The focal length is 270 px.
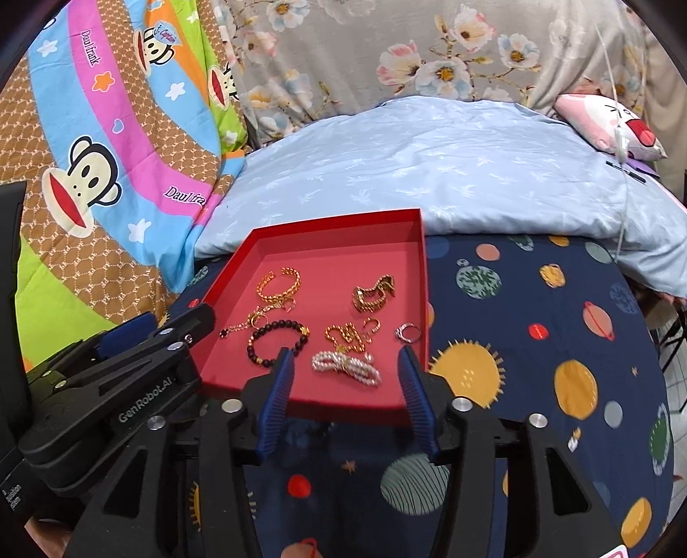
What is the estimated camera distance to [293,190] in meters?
0.49

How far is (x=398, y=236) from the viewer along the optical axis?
1.117 ft

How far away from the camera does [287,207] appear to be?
43.5cm

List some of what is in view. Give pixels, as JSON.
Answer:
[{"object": "pearl bracelet", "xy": [348, 368]}]

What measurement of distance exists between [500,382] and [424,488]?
0.341 ft

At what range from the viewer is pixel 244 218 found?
44.7 centimetres

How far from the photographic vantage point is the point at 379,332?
0.823ft

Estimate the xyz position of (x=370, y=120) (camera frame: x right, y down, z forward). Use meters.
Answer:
(0.094, -0.572, 0.840)

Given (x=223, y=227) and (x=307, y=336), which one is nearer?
(x=307, y=336)

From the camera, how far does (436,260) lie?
0.31 meters

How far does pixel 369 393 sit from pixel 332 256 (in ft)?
0.65

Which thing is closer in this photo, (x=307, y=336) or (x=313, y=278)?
(x=307, y=336)

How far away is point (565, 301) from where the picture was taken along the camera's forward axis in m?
0.21

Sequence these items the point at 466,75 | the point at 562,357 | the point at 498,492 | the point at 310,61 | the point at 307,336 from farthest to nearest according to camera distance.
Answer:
the point at 310,61, the point at 466,75, the point at 307,336, the point at 562,357, the point at 498,492

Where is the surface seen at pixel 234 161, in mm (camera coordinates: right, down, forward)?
(-327, -357, 704)

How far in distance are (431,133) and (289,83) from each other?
0.64 meters

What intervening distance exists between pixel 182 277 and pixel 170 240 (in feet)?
0.24

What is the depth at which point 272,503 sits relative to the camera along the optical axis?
0.15 m
